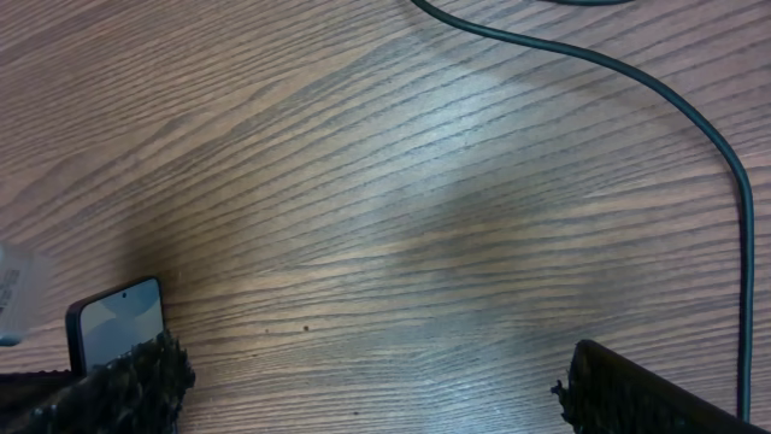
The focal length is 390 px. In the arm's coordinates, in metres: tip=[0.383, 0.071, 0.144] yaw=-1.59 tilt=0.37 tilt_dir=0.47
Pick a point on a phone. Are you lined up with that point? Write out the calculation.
Phone: at (113, 320)
Where the gripper would land: (427, 247)
Gap right in the picture ≈ -0.179 m
Gap up in the picture ≈ -0.041 m
Picture right, in the arm's axes = (cos(yaw), sin(yaw)) = (cos(-1.59), sin(-1.59)) = (-0.019, -1.000)
Picture up, in the arm's axes = (-sin(yaw), cos(yaw)) = (1.000, -0.019)
Move = gap right * picture right + gap up * picture up = -0.179 * (-0.019, -1.000) + (-0.041) * (1.000, -0.019) = (-0.038, 0.180) m
New position = tip + move = (0.383, 0.071) + (-0.038, 0.180) = (0.345, 0.251) m
Distance to move = sqrt((-0.038)^2 + 0.180^2) = 0.184 m
Lined up (within 0.02 m)? 0.184 >= 0.02, so no
